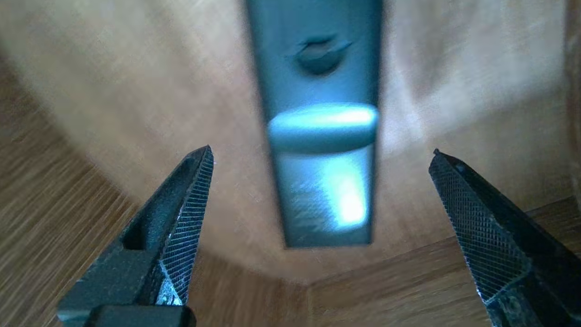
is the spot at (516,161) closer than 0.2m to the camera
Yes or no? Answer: Yes
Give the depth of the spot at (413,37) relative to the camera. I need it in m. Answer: 0.127m
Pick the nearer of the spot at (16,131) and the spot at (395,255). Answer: The spot at (16,131)
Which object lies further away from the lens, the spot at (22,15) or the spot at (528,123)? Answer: The spot at (528,123)
